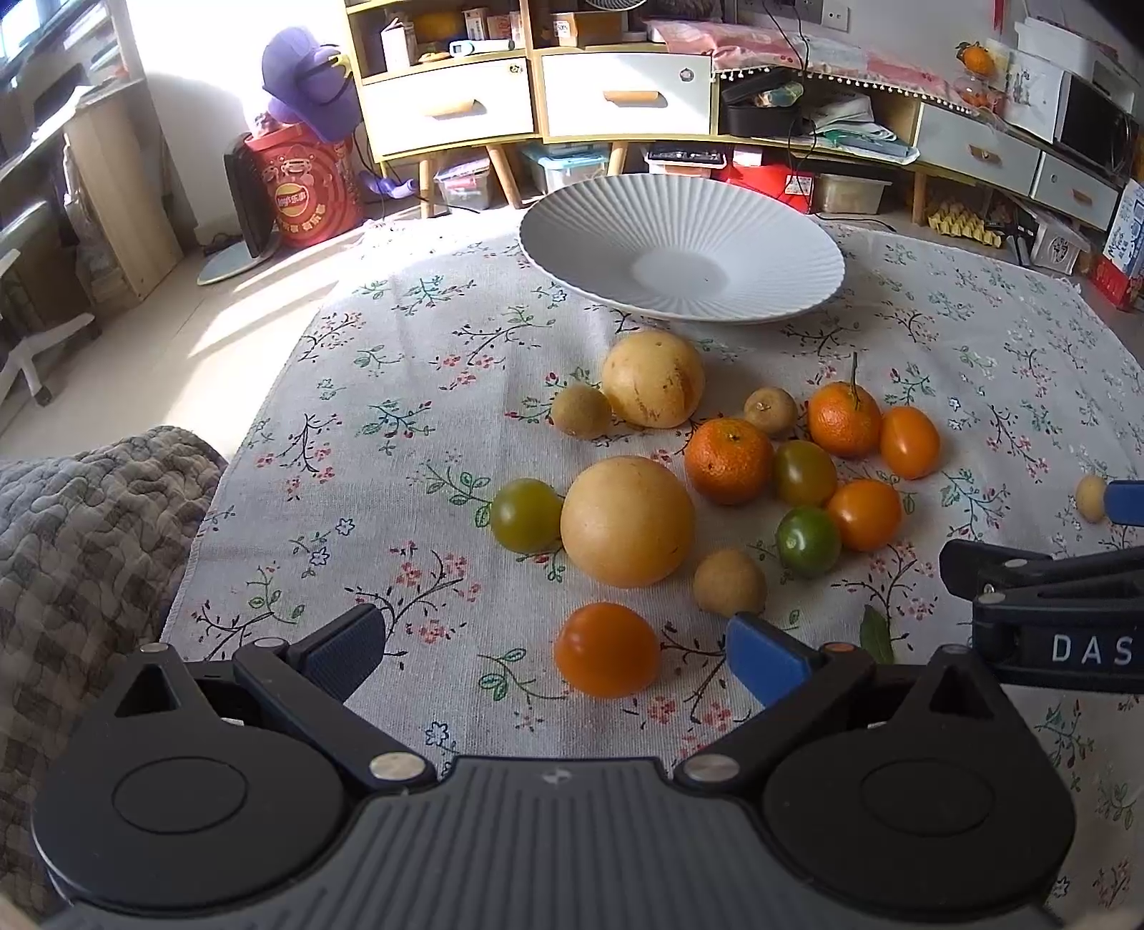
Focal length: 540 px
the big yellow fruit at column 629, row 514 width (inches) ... 1.9
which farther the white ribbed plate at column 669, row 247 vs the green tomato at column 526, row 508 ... white ribbed plate
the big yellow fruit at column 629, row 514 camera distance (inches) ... 7.1
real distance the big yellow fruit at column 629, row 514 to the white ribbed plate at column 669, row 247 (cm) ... 25.2
